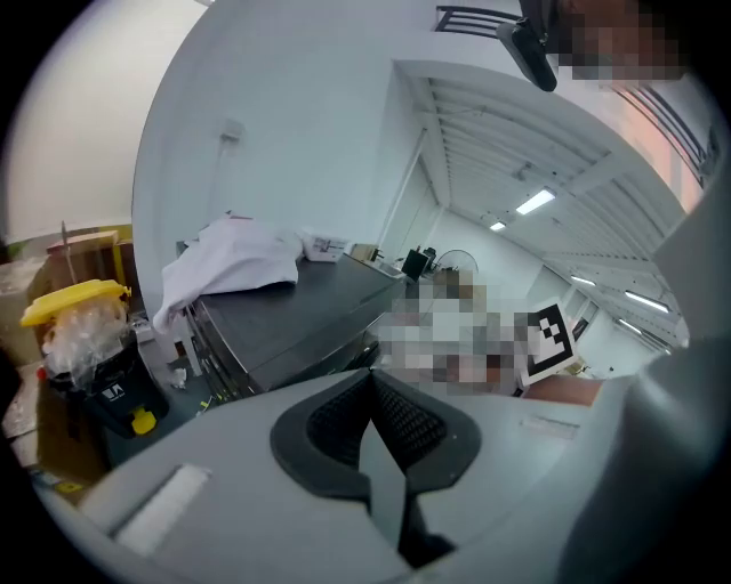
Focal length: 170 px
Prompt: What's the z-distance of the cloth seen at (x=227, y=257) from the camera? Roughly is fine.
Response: 24 cm.

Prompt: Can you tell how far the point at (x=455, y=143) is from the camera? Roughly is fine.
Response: 201 cm.

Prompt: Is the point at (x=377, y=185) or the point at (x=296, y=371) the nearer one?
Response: The point at (x=296, y=371).

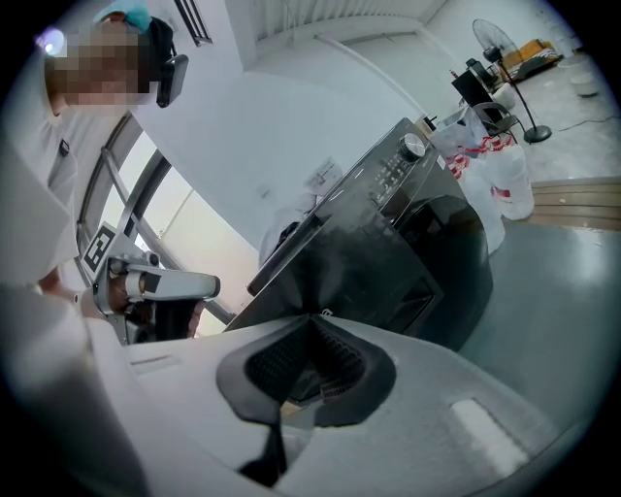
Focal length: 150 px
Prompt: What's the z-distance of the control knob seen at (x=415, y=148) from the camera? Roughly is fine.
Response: 25 cm.

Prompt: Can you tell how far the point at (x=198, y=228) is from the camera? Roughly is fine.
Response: 135 cm.

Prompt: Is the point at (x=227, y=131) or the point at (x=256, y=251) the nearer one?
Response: The point at (x=227, y=131).

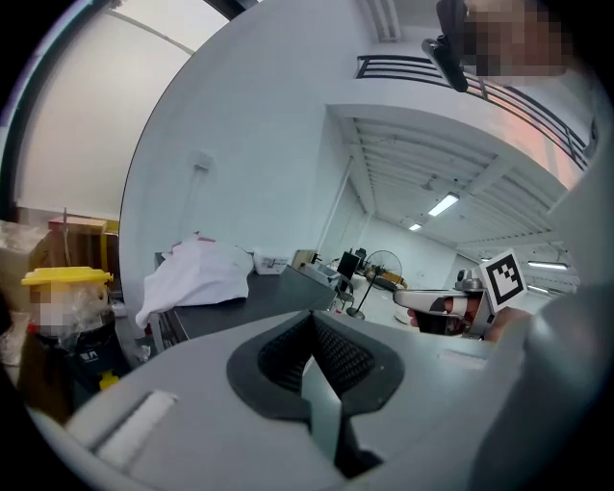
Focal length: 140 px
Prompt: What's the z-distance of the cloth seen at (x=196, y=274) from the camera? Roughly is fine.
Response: 29 cm.

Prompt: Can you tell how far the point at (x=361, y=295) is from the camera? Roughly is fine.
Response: 378 cm.

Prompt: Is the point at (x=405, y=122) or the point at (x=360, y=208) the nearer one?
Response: The point at (x=405, y=122).

